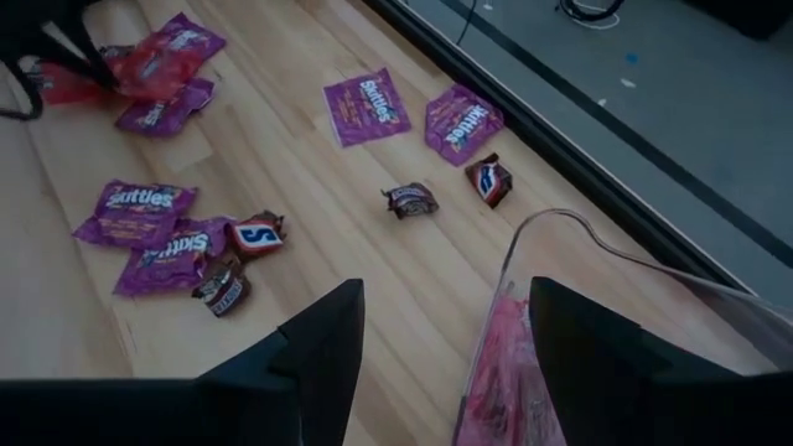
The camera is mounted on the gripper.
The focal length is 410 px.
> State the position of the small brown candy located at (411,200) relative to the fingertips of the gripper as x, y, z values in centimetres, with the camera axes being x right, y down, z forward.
(-0.1, -4.0, 22.9)
